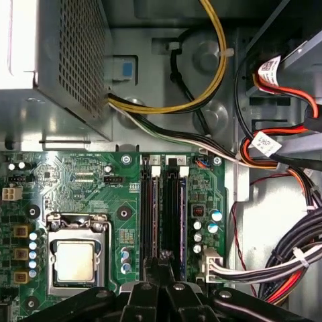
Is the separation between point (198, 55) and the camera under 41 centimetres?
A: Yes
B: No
A
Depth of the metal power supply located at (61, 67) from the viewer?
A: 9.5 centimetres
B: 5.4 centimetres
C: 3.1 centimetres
A
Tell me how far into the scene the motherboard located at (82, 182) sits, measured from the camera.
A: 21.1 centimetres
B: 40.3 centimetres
A
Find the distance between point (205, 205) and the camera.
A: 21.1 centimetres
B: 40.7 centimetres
A
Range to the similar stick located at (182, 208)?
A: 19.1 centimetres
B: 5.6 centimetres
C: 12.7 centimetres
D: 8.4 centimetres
A
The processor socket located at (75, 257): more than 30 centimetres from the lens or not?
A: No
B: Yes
A
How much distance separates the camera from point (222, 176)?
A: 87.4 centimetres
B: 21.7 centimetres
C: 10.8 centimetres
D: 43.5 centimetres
B
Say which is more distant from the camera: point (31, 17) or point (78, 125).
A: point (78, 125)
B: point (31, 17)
A
